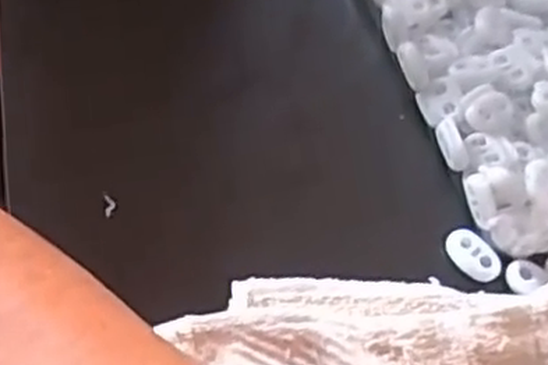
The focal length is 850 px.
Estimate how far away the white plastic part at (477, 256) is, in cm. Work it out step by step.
Endpoints: (449, 233), (496, 280)
Physical size ~ 2.6 cm
Size in pixels = sqrt((496 - 449)**2 + (280 - 233)**2) = 66 px
Distance = focal length * physical size / size in pixels = 850 * 2.6 / 66 = 33.5 cm
